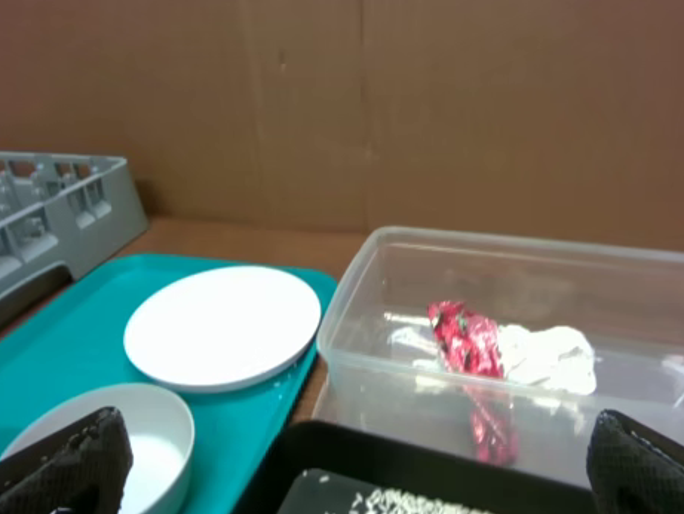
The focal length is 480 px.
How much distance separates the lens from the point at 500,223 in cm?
61.7

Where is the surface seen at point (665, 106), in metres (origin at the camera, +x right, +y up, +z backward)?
(0.346, 0.161, -0.500)

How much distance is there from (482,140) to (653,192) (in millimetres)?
206

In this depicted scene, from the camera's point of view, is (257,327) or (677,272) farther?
(257,327)

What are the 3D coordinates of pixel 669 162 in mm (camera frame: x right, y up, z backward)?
(369, 106, -526)

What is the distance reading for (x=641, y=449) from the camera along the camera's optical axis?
76 mm

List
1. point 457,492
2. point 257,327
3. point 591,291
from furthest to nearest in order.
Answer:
point 257,327, point 591,291, point 457,492

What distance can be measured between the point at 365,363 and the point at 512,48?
401 mm

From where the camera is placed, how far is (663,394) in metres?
0.381

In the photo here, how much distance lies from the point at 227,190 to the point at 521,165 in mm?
403

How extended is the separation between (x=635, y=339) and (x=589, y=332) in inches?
1.55

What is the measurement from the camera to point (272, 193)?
0.684m

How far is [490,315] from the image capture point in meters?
0.467

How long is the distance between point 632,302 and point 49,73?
2.557 ft

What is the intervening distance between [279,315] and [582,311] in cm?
29.2

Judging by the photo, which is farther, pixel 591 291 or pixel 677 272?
pixel 591 291

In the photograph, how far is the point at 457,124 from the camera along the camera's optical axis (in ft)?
1.867

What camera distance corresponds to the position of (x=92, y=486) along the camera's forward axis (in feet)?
0.276

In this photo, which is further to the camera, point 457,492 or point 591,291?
point 591,291

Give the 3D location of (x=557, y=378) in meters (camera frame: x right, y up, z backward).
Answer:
(0.167, -0.094, -0.367)

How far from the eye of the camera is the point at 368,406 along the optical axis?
31.8cm

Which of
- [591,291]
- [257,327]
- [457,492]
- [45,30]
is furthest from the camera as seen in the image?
[45,30]

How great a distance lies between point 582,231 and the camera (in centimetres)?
59.2
